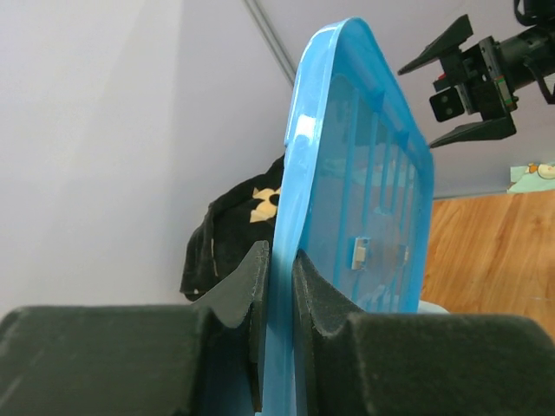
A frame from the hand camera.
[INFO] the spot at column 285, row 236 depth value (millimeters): 128
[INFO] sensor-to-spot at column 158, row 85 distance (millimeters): 730
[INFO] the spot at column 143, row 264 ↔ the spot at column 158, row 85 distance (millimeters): 385
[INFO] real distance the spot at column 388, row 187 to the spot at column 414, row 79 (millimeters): 662
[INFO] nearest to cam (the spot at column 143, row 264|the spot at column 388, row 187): spot at column 388, row 187
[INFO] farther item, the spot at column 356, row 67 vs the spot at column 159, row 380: spot at column 356, row 67
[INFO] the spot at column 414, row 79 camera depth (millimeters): 804
